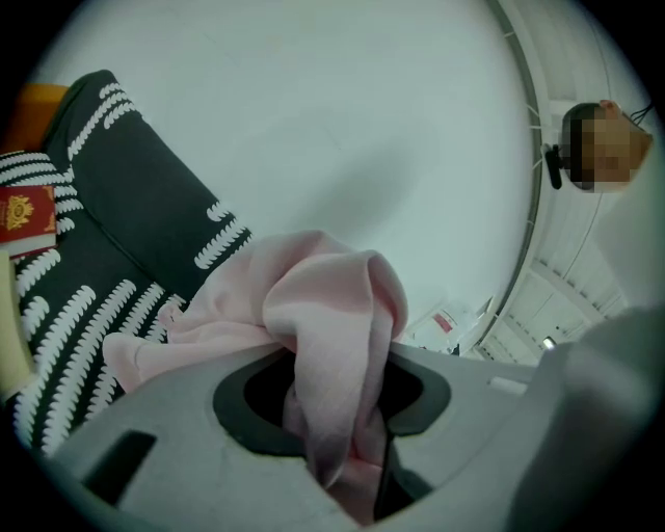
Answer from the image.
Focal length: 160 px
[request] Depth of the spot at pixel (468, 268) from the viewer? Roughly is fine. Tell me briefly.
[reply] It's about 97 cm away.
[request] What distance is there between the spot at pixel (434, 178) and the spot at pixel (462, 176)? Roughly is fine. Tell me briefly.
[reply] About 21 cm apart.
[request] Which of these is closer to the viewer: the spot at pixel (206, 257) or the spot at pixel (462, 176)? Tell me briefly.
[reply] That's the spot at pixel (206, 257).
